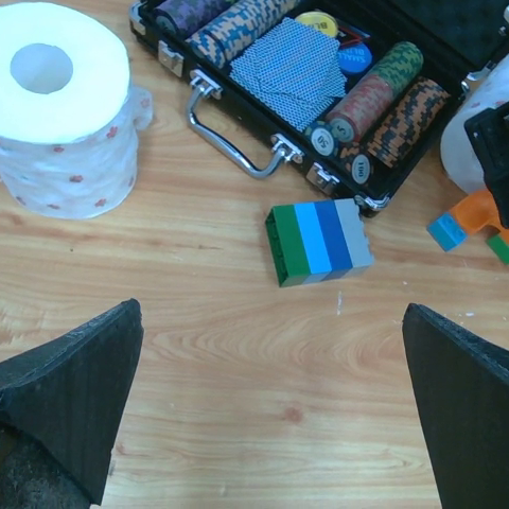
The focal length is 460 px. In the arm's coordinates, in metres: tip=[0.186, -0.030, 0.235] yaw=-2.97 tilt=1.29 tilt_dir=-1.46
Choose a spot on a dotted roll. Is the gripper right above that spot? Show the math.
Dotted roll: pixel (409, 119)
Spot straight below the gripper: (209, 390)
Gap right in the image ≈ 0.176 m
Gap up in the image ≈ 0.257 m
Image right, in the arm's axes = (cos(yaw), sin(yaw)) = (cos(-2.97), sin(-2.97)) = (-0.985, -0.171)
Image up, in the arm's axes = (-sin(yaw), cos(yaw)) = (0.171, -0.985)
Move = gap right · image right + gap up · image up = 0.176 · (-0.985, -0.171) + 0.257 · (0.171, -0.985) = (-0.129, -0.283) m
Goal = tip + move = (0.186, -0.030) + (-0.129, -0.283) = (0.057, -0.313) m
Distance to move = √((-0.129)² + (-0.283)²) = 0.311 m
Lined up (within 0.02 m)? 0.311 ≥ 0.02, so no
